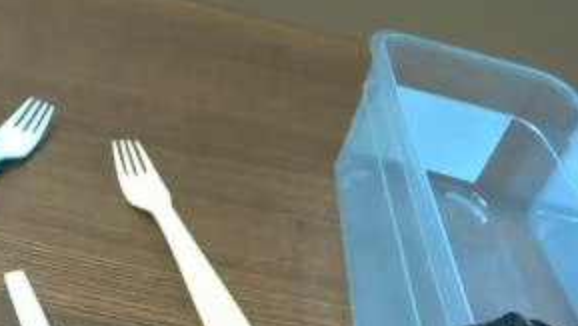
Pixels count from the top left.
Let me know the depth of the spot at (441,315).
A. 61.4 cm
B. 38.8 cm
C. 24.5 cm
C
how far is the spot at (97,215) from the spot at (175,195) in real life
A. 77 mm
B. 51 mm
B
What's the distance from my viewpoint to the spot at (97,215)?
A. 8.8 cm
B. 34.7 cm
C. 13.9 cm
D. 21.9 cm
B
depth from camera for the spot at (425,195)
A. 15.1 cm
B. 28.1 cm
B
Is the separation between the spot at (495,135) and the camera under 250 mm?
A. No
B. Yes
A
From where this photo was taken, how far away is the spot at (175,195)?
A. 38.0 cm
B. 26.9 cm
A
